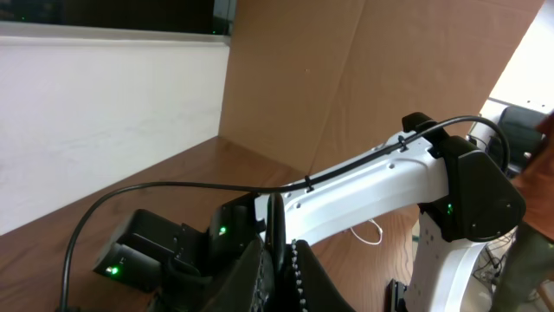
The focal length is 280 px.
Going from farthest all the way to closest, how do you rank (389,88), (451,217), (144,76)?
1. (389,88)
2. (144,76)
3. (451,217)

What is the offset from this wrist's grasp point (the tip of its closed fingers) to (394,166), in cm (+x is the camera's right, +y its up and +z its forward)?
(10.5, 2.4, 15.9)

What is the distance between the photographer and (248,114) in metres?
1.085

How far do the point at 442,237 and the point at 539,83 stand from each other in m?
3.061

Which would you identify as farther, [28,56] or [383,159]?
[28,56]

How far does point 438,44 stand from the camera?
2.560ft

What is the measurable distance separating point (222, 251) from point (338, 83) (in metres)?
0.781

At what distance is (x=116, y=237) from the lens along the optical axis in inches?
10.27

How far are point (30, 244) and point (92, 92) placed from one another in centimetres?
32.5

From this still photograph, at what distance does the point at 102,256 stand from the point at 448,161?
31.9 centimetres

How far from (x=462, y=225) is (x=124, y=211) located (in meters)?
0.688

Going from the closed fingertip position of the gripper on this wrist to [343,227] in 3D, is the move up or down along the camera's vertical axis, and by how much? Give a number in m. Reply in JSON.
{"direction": "down", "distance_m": 0.034}

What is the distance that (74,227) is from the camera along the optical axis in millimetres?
599

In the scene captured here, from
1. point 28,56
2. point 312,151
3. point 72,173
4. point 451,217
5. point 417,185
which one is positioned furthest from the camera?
point 312,151

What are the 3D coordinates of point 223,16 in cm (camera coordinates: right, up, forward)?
(-19.5, 49.6, 98.9)

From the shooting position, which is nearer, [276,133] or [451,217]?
[451,217]

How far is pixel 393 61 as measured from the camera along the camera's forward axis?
0.837m

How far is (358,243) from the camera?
791 mm

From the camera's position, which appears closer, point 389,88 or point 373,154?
point 373,154

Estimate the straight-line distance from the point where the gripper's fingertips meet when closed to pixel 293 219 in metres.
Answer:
0.158

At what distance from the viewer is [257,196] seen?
0.959ft

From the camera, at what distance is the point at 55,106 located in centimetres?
54.6

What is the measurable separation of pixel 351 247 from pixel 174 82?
69.1 cm

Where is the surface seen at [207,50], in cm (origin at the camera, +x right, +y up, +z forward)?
(-23.3, 34.2, 90.9)

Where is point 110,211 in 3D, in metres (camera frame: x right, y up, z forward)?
(-0.401, -0.132, 0.664)

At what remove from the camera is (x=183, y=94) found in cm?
88.7

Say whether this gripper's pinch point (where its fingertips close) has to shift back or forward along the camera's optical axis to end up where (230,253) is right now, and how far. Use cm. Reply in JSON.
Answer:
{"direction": "forward", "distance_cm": 15.4}
